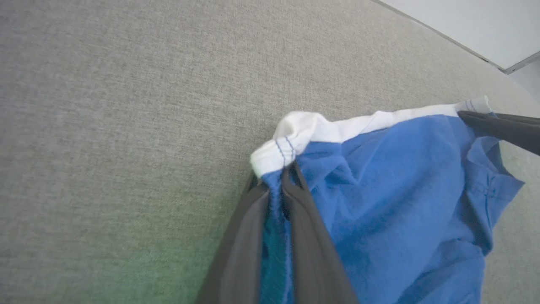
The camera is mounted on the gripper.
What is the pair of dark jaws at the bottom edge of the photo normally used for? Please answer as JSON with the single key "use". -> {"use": "gripping and holding objects"}
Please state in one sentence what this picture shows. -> Dark gripper jaws are holding a blue cloth item with a white band along its edge above a grey, fabric-like surface.
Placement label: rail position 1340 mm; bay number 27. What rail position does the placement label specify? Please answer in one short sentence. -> The specified rail position is 1340 mm.
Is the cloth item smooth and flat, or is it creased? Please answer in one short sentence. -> The cloth item is creased.
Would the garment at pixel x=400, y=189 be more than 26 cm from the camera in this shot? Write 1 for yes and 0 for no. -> 0
